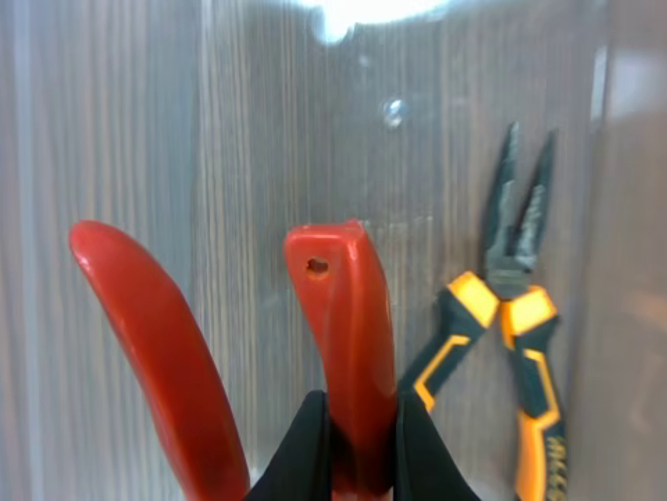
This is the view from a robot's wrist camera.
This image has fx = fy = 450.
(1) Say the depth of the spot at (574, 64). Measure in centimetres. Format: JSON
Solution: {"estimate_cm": 17.2}
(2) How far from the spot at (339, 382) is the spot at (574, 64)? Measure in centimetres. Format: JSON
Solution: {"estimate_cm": 16.4}
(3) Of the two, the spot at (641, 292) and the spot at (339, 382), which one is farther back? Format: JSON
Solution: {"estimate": "spot at (641, 292)"}
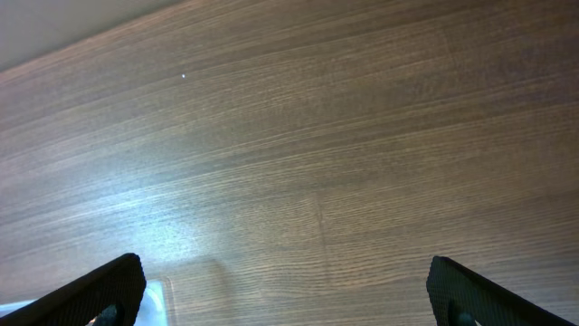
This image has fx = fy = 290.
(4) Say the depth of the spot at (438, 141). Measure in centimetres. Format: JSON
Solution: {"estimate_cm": 29.7}
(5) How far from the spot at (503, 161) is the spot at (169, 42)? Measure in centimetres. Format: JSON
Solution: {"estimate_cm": 40.8}
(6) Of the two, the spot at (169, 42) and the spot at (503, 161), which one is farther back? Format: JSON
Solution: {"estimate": "spot at (169, 42)"}
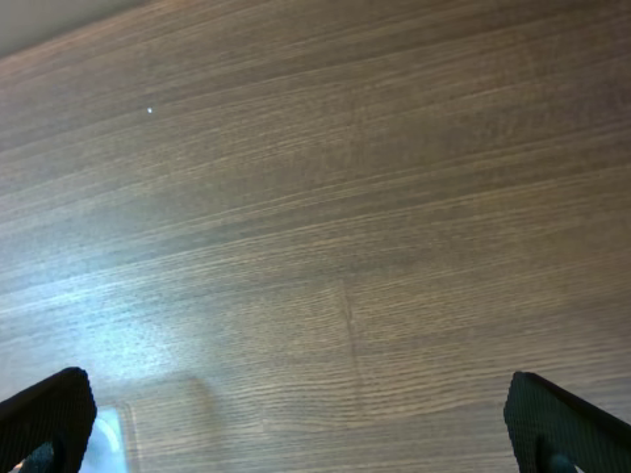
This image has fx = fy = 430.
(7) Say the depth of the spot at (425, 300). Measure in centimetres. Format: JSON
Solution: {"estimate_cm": 30.3}
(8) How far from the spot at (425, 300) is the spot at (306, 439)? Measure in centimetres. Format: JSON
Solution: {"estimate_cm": 13.0}
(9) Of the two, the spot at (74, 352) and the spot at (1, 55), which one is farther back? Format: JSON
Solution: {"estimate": "spot at (1, 55)"}
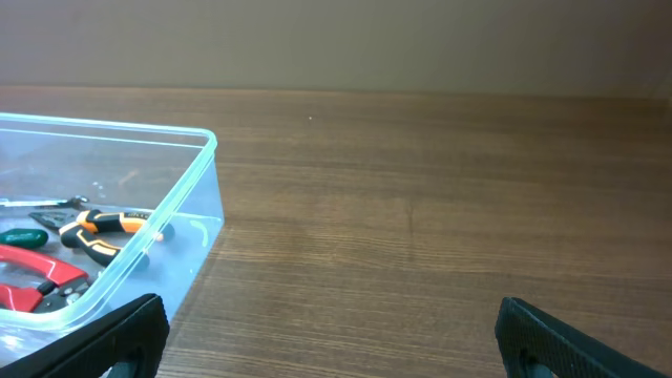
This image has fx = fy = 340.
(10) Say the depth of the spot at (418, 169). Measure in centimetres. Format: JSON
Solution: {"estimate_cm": 41.9}
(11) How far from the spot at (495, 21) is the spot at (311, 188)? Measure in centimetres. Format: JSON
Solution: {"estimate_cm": 41.4}
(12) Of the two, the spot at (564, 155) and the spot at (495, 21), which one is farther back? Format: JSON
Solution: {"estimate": "spot at (495, 21)"}
